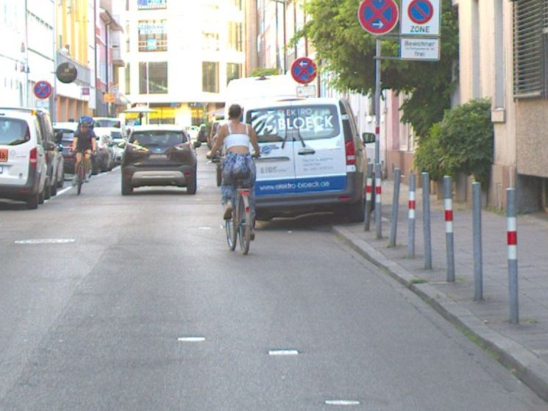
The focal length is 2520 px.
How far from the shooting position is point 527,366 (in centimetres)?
1598

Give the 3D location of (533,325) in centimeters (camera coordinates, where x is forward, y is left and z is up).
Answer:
(1831, -188, -86)

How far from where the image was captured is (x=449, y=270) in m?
25.2

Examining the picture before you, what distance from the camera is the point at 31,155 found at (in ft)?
158

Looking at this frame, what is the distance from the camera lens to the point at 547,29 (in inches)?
1427

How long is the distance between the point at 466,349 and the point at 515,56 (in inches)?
904

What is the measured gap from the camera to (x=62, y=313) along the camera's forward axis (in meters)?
20.6

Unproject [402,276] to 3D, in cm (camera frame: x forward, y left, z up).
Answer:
(2579, -132, -73)

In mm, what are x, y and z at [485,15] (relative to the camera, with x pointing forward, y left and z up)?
(44085, -3713, 3295)

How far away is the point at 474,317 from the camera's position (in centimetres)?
1968

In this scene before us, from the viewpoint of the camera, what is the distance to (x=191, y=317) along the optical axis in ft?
65.4

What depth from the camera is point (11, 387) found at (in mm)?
14957

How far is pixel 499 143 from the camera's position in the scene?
39814 millimetres
